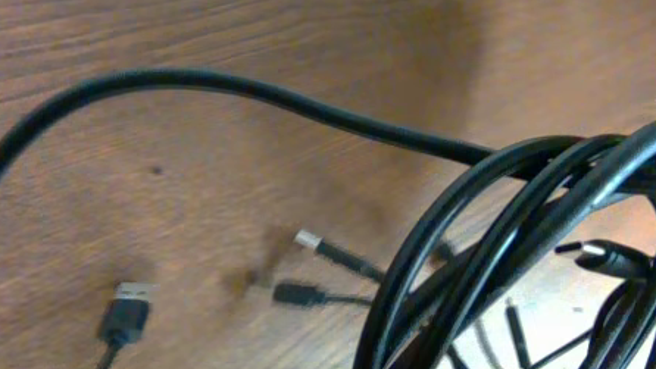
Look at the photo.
Compute the depth of the black USB plug at (128,309) in camera coordinates. No need to be exact. approximately 19 centimetres
